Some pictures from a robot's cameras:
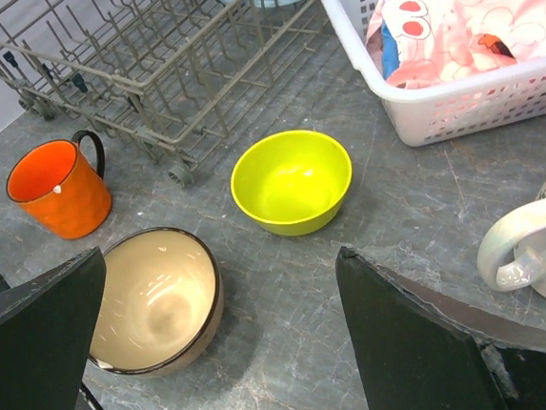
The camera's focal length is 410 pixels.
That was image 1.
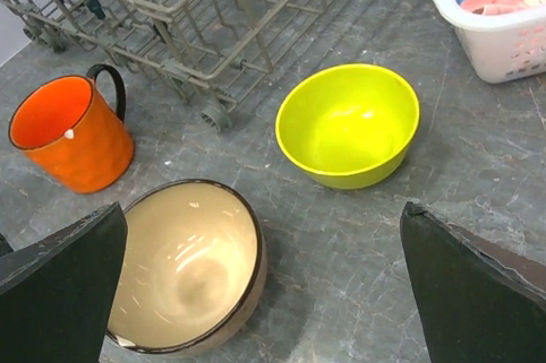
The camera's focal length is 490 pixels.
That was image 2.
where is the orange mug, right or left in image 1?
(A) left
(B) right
(A)
